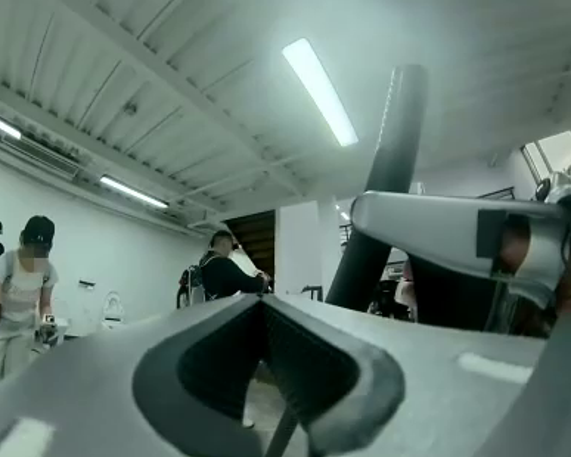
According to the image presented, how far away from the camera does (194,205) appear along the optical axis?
13.612ft

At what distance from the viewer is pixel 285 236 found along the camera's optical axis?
3863mm

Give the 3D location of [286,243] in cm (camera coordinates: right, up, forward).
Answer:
(2.8, -26.6, 383.2)

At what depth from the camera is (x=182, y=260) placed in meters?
4.882

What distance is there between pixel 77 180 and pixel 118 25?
321.9 cm

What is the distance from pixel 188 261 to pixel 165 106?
3.940m

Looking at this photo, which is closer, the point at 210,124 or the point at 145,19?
the point at 145,19

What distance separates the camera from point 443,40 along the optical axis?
123.1cm

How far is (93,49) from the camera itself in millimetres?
1069

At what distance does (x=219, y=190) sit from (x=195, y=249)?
88.27 inches

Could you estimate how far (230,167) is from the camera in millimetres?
2981

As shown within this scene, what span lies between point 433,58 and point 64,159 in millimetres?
4648

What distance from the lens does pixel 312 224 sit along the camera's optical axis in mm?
3839

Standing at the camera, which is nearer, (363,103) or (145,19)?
(145,19)

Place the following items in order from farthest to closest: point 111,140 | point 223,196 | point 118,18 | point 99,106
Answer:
point 223,196
point 111,140
point 99,106
point 118,18

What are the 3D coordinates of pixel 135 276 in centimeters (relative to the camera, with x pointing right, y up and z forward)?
(-293.2, -107.0, 388.1)

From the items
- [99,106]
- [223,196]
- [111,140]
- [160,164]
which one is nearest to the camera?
[99,106]

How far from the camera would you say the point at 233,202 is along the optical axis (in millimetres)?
4086

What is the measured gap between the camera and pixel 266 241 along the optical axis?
477.3 centimetres

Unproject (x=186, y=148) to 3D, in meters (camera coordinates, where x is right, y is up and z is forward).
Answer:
(-1.261, 1.004, 2.520)

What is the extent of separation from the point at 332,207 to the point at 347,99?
159.8cm

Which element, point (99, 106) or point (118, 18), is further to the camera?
point (99, 106)

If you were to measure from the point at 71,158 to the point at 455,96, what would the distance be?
5.222 m
